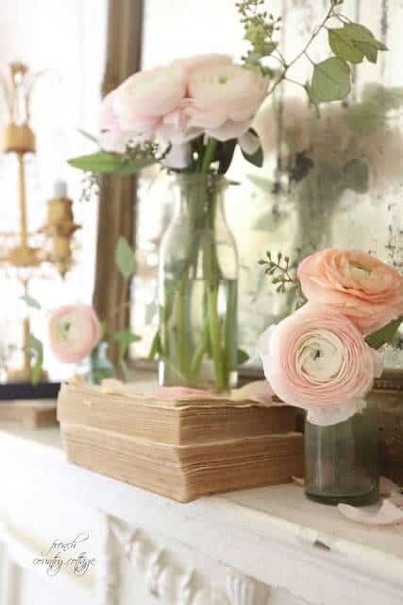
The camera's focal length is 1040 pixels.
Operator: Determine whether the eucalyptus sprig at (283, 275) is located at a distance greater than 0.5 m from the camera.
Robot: Yes.
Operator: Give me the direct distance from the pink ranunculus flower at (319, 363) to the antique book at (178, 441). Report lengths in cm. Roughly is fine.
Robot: That's roughly 13 cm.
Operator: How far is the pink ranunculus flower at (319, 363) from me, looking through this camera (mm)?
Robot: That's 707 mm.
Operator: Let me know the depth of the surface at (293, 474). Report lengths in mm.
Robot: It's roughly 821 mm from the lens.
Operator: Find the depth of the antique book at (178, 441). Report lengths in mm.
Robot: I'd estimate 767 mm.
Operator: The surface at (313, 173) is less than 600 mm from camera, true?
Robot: No.
